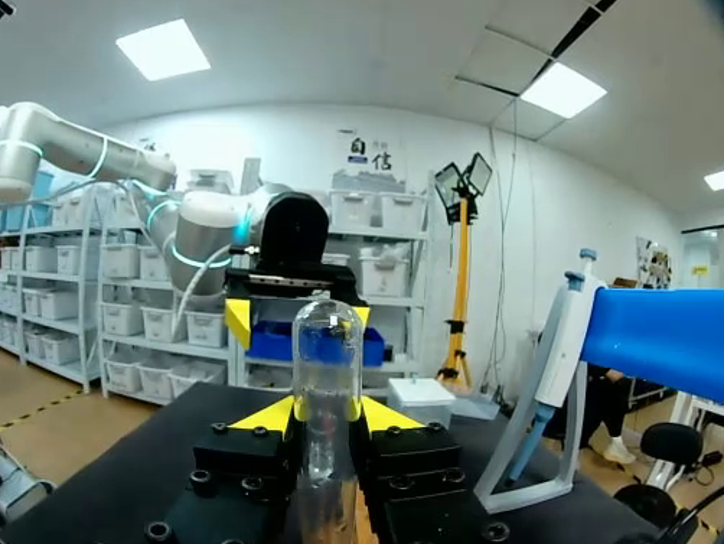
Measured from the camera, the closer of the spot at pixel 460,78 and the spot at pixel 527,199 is the spot at pixel 460,78.
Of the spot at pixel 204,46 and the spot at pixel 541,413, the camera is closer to the spot at pixel 541,413.
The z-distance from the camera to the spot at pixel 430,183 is 1.95 meters.
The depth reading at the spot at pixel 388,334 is 2.37 meters.
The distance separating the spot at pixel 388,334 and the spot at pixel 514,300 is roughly 1.18 meters.
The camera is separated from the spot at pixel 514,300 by 2.47 meters.
